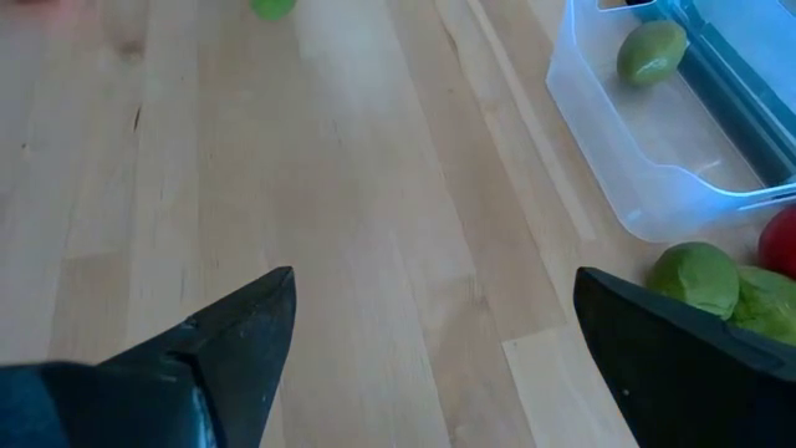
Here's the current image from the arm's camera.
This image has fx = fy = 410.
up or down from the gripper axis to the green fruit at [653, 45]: Up.
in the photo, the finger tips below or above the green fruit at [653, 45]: Below.
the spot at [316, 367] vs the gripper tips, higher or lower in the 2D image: Lower.
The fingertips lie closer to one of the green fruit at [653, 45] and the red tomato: the red tomato.
